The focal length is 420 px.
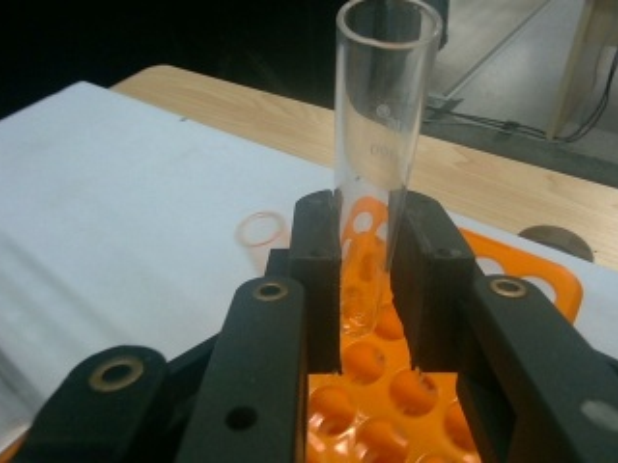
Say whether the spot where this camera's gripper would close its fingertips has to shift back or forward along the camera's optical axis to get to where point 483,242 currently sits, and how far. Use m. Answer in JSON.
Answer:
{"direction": "forward", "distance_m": 0.087}

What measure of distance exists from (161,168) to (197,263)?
12.6 cm

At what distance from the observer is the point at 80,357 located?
250 mm

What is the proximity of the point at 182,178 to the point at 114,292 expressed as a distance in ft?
0.376

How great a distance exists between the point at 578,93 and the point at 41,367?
1.505 metres

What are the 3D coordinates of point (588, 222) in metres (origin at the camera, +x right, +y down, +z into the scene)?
(0.197, -0.006, 0.283)

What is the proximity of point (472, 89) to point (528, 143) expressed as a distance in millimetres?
385

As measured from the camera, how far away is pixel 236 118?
0.451m

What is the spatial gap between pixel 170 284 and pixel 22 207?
18.1 cm

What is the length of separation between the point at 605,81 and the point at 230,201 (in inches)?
52.22

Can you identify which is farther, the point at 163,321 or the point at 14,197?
the point at 14,197

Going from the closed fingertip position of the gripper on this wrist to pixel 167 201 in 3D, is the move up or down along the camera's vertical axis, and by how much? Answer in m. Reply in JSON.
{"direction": "up", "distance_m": 0.030}

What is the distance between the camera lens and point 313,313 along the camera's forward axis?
8.1cm

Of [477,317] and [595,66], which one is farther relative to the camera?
[595,66]

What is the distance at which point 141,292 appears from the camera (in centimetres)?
27.7

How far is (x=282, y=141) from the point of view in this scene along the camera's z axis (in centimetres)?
40.9

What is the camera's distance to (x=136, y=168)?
0.377m

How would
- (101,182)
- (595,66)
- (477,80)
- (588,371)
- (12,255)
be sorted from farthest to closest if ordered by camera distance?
(477,80)
(595,66)
(101,182)
(12,255)
(588,371)

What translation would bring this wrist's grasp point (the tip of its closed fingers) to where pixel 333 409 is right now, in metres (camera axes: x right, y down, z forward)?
(-0.006, 0.060, 0.044)

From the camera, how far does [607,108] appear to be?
1421 millimetres

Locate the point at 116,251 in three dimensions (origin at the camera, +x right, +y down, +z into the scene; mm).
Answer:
(-136, 14, 307)

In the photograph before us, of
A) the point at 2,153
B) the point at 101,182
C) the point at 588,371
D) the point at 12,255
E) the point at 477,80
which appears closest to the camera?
the point at 588,371

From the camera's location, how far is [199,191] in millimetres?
340

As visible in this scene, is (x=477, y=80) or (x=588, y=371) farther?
(x=477, y=80)

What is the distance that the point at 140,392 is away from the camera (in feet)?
0.182

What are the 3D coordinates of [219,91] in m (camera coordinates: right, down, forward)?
(-0.105, -0.166, 0.502)

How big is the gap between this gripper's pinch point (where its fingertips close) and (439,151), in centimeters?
28.3
